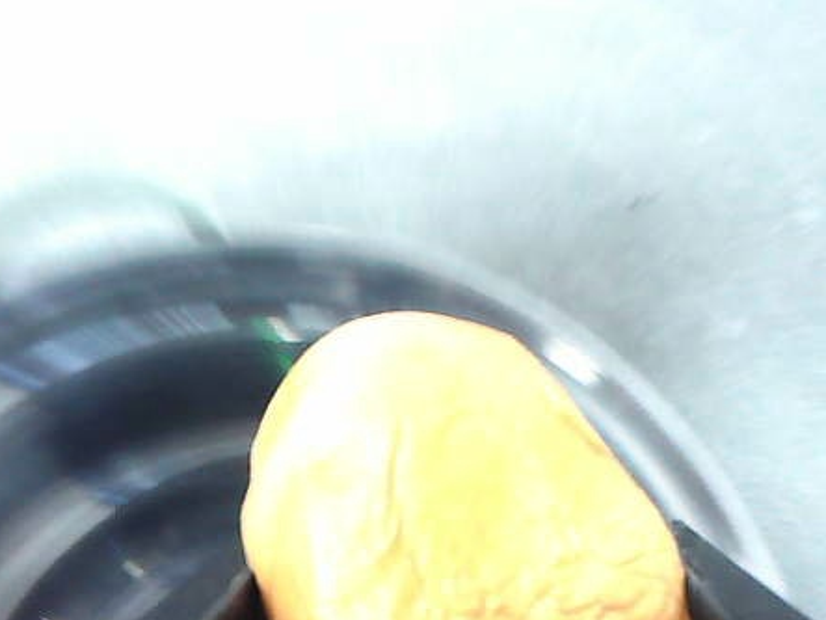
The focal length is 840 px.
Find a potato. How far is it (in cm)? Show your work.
Location: (469, 578)
Edge pixels: (261, 587), (673, 543)
Size in the image = sqrt((673 - 261)^2 + (587 - 543)^2) = 414 px
Actual size: about 5.3 cm
Distance from the camera = focal length * actual size / size in the image = 840 * 5.3 / 414 = 10.8 cm
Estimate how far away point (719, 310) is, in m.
0.391
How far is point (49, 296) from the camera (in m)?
0.204
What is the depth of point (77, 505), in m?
0.252
